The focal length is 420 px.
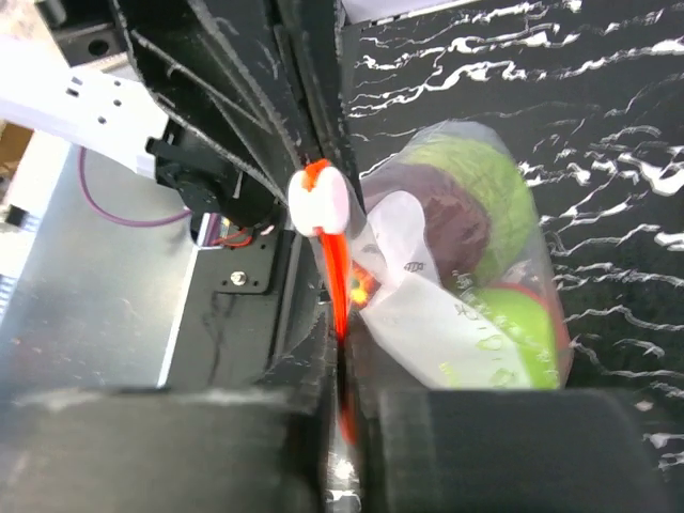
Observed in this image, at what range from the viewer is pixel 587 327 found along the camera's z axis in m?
0.306

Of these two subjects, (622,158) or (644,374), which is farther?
(622,158)

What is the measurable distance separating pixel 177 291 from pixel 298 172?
0.416m

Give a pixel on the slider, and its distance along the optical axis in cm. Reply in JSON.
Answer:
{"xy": [319, 200], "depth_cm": 10.0}

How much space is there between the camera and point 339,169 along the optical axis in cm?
11.6

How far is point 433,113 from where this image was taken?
0.425 metres

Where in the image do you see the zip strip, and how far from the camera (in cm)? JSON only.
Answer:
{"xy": [340, 289], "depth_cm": 11.1}

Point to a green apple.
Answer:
(513, 331)

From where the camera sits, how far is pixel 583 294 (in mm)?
315

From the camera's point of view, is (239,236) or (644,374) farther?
(239,236)

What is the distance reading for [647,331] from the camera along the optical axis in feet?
0.952

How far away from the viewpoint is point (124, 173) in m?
0.598

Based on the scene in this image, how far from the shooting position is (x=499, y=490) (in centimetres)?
2.9

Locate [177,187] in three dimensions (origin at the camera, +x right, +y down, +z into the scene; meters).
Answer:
(-0.144, -0.063, 0.356)

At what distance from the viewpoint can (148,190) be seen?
1.849 feet

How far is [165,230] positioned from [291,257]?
0.193 m

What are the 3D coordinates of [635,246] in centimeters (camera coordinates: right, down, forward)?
(21.8, -1.1, 31.2)

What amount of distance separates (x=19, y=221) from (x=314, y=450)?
31.86 inches

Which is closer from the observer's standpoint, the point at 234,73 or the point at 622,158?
the point at 234,73

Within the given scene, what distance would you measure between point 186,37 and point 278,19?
38 millimetres
